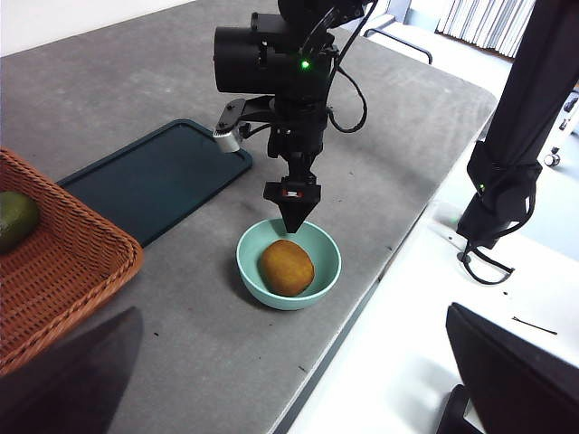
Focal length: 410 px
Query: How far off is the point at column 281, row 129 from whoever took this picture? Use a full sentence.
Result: From where the picture was taken, the point at column 281, row 129 is about 44.1 centimetres away.
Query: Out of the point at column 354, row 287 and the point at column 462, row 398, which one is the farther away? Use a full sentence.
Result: For the point at column 354, row 287 versus the point at column 462, row 398, the deeper object is the point at column 354, row 287.
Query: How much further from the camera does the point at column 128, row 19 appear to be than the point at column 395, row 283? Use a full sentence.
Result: Subtracting the depth of the point at column 395, row 283 from that of the point at column 128, row 19 gives 41.4 centimetres.
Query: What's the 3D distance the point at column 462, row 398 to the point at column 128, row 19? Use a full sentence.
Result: Taking depth into account, the point at column 462, row 398 and the point at column 128, row 19 are 98.8 centimetres apart.
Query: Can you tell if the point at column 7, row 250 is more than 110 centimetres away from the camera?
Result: No.
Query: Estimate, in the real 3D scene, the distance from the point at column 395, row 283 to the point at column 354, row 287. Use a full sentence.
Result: distance from the point at column 395, row 283 to the point at column 354, row 287 is roughly 5.7 centimetres
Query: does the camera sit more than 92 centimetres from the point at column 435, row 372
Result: No.
